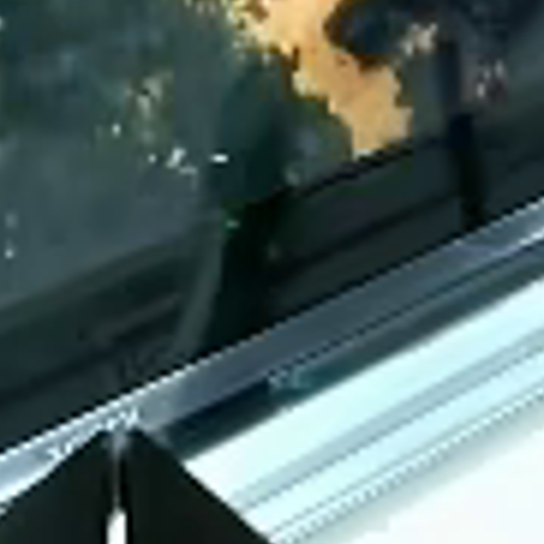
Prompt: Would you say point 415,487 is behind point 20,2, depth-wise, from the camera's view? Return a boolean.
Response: true

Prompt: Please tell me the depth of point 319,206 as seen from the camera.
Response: 0.416m

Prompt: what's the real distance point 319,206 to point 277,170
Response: 0.019m

